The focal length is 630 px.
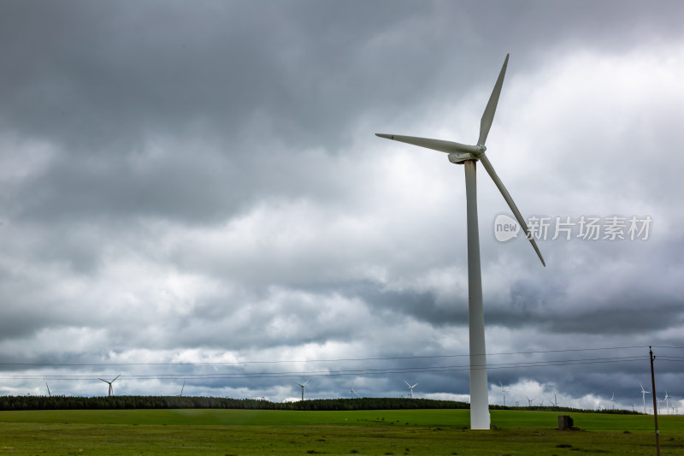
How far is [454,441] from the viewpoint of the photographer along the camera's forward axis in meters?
75.9

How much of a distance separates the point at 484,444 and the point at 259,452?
88.1 ft

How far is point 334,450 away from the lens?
6234 cm

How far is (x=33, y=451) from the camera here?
5944cm

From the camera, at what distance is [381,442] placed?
74.6 m

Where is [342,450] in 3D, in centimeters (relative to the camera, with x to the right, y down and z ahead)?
(4, 2216, 6269)

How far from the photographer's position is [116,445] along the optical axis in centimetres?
6925

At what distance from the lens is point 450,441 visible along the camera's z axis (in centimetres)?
7738

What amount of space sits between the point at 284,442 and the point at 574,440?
120 feet

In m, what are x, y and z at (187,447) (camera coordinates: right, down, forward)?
(-16.65, 23.62, 67.88)

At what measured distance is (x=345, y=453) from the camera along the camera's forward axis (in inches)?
2343

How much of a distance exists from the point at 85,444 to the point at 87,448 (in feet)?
22.9

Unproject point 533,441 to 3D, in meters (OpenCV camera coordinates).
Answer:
(23.58, 26.38, 77.62)

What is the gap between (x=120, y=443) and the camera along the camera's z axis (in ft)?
237

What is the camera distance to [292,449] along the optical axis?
63.7 m
